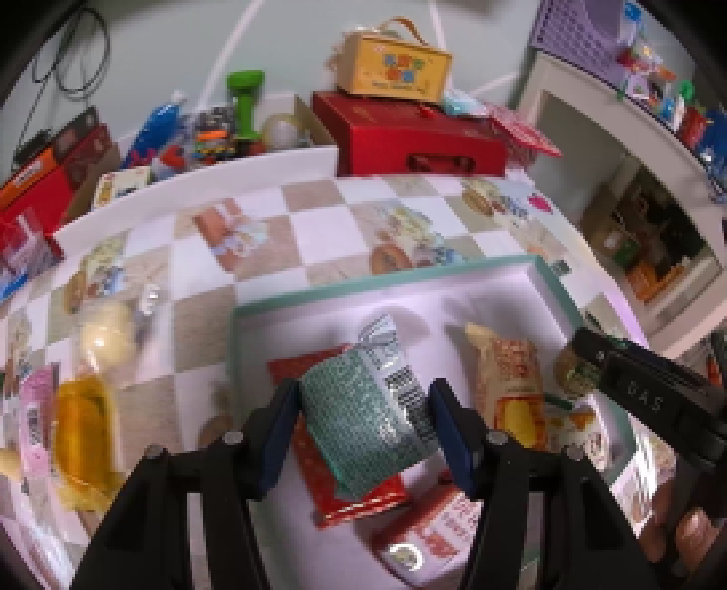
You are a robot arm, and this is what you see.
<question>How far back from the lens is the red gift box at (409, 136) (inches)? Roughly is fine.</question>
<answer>14 inches.</answer>
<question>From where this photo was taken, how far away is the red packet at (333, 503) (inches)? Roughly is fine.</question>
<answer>5 inches.</answer>
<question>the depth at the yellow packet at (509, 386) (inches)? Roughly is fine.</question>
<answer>6 inches.</answer>
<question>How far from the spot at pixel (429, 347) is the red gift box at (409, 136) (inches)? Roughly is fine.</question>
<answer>13 inches.</answer>
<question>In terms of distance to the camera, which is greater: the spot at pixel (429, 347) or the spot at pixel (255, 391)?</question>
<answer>The spot at pixel (429, 347).</answer>
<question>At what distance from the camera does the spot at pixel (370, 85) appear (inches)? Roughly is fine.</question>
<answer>15 inches.</answer>
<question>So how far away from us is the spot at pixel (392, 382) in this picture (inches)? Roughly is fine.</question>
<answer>4 inches.</answer>
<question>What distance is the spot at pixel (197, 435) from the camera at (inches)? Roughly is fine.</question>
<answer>6 inches.</answer>
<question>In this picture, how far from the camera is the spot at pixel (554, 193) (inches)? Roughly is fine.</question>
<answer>40 inches.</answer>
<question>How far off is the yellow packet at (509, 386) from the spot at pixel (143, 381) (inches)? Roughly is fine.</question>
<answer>10 inches.</answer>
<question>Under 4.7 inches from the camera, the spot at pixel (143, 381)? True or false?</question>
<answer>False.</answer>
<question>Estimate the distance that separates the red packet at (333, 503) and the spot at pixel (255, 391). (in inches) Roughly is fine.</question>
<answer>3 inches.</answer>
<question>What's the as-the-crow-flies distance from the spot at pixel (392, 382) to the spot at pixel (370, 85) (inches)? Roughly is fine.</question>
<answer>21 inches.</answer>
